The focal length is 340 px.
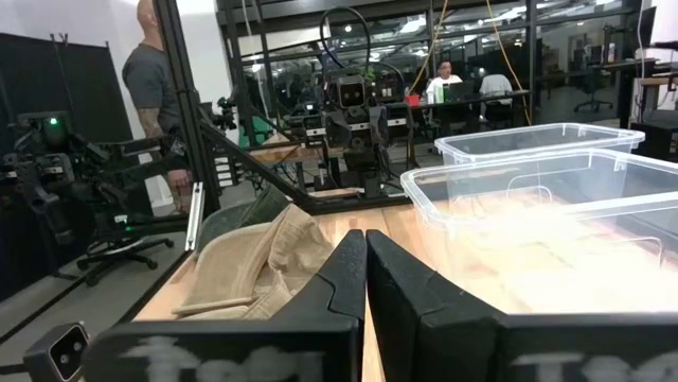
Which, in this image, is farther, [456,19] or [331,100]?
[456,19]

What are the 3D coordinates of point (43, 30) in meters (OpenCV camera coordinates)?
(-2.377, -1.286, 2.778)

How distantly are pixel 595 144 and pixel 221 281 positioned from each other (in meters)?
0.550

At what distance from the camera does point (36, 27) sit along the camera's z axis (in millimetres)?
2725

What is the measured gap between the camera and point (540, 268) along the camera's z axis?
0.995 ft

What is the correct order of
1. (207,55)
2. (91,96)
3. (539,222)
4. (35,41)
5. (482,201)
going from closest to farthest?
1. (539,222)
2. (482,201)
3. (35,41)
4. (91,96)
5. (207,55)

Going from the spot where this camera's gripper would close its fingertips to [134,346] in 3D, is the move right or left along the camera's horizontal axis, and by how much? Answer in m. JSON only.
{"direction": "left", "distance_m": 0.031}

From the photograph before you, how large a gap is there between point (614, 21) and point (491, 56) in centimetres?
132.9

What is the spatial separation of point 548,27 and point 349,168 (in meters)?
4.746

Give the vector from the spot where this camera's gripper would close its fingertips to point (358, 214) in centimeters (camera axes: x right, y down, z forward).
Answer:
(3.5, 3.6, 62.8)

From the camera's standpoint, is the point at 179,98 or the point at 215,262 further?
the point at 179,98

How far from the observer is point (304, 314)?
59 mm

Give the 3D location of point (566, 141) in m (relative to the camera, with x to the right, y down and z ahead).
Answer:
(0.407, -0.084, 0.609)

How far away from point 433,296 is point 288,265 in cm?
47.0

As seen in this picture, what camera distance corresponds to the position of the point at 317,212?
76.2cm

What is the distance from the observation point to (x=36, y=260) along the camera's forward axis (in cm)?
260.4

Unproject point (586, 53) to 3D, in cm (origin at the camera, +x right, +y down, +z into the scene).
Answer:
(298.2, -162.0, 409.4)

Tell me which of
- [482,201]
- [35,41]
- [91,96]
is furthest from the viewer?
[91,96]

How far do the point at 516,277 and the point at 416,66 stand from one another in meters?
4.302

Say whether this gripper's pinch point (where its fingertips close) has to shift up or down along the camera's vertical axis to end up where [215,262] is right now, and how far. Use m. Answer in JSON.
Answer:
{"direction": "down", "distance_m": 0.089}

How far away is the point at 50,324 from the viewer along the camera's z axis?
2077 mm

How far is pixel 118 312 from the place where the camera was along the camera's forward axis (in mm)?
2116

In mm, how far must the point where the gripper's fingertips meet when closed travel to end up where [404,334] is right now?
43

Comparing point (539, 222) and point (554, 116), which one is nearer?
point (539, 222)

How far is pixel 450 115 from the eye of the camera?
422.0 centimetres

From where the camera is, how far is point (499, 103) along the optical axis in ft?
14.056

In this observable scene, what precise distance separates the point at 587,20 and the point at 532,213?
5.081 metres
